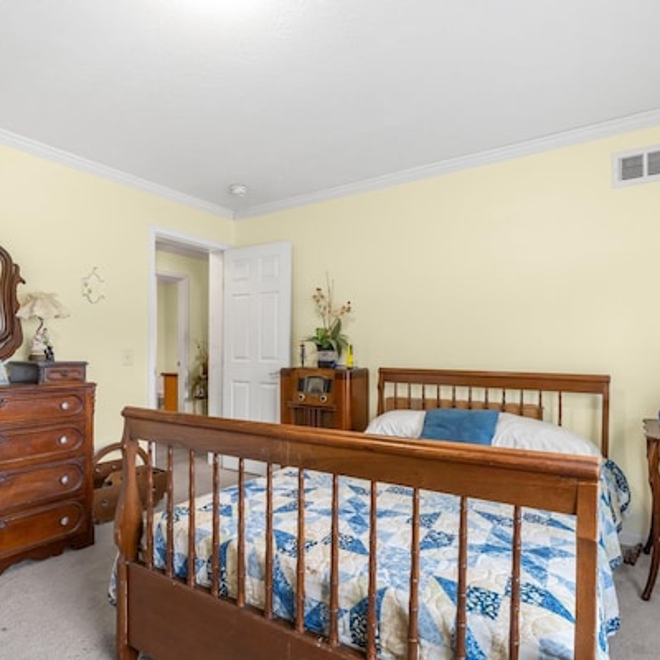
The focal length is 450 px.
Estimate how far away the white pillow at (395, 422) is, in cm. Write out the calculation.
Opposite edges: (370, 421), (423, 425)
Real span ~ 35.1 cm
Span in the image = sqrt((423 - 370)**2 + (425 - 421)**2) = 53 px
Distance = focal length * real span / span in the image = 450 * 35.1 / 53 = 298.0 cm
